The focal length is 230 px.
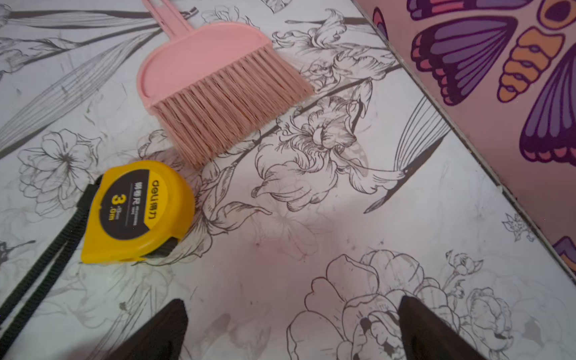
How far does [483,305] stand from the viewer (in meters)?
0.14

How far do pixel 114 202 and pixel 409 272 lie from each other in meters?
0.19

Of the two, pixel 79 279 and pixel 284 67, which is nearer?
pixel 79 279

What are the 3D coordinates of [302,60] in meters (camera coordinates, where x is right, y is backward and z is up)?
(0.014, -0.212, 0.104)

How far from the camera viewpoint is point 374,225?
0.16m

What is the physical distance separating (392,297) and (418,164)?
96 millimetres

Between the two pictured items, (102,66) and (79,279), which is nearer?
(79,279)

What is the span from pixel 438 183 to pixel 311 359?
145 millimetres

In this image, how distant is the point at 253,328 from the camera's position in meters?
0.13

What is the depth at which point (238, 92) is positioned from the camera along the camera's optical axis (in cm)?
18.5

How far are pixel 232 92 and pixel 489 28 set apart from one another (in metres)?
0.21

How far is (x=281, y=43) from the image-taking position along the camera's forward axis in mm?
219

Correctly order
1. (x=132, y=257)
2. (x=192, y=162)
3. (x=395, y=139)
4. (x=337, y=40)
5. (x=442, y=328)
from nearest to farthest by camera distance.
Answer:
(x=442, y=328), (x=132, y=257), (x=192, y=162), (x=395, y=139), (x=337, y=40)

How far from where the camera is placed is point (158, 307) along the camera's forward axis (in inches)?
5.33

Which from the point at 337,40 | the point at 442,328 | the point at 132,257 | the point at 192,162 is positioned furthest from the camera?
the point at 337,40

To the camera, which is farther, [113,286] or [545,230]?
[545,230]

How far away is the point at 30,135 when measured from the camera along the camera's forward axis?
0.18m

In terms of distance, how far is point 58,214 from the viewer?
155 mm

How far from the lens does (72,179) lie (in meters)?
0.16

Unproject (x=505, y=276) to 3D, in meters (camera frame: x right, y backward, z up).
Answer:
(0.146, -0.147, -0.061)

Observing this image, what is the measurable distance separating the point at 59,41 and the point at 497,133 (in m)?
0.40

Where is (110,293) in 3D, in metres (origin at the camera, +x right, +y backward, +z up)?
(-0.107, -0.138, -0.064)
